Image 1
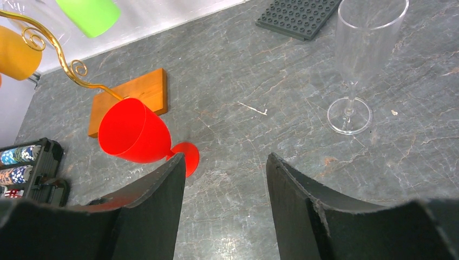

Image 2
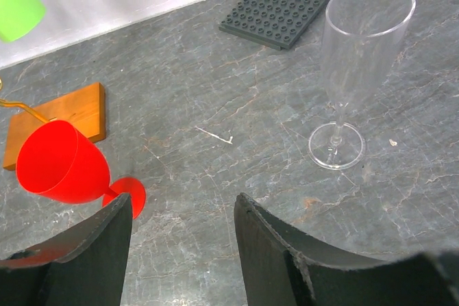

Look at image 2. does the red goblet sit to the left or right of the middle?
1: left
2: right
1

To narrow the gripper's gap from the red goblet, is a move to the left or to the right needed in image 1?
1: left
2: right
1

